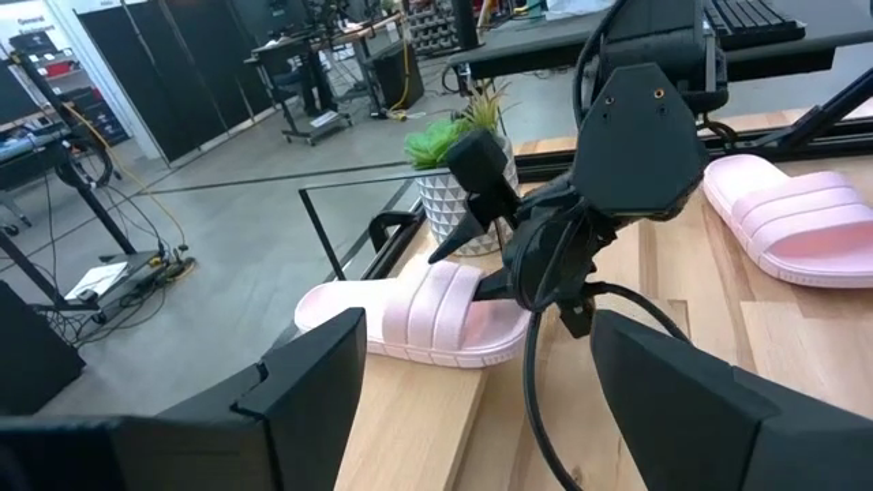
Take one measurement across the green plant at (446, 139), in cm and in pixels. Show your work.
True size ≈ 8.1 cm
Endpoints: (411, 157), (468, 129)
Size in the image = √((468 − 411)² + (157 − 129)²) = 64 px
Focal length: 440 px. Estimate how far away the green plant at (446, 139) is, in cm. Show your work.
Depth = focal length × true size / size in the image = 440 × 8.1 / 64 = 55.7 cm
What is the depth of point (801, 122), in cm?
56.8
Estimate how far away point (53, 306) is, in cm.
248.0
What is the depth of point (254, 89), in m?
5.098
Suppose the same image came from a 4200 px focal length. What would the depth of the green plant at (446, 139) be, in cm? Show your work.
Depth = focal length × true size / size in the image = 4200 × 8.1 / 64 = 531.6 cm
